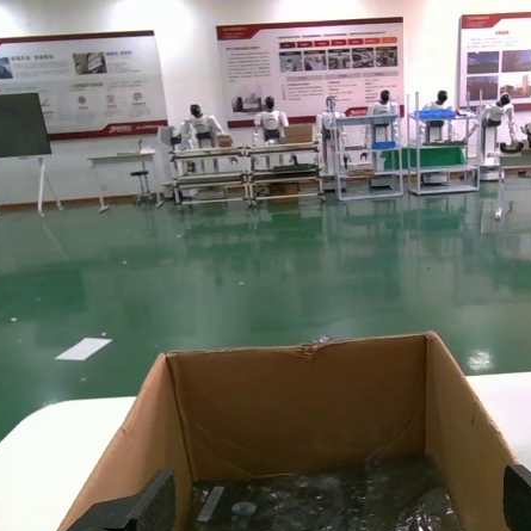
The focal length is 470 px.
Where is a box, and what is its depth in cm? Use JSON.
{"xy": [304, 400], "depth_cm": 42.6}
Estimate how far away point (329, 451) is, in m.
0.443
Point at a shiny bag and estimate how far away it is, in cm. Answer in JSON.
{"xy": [339, 519], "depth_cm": 38.2}
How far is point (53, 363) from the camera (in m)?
2.428
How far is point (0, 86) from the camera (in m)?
6.382
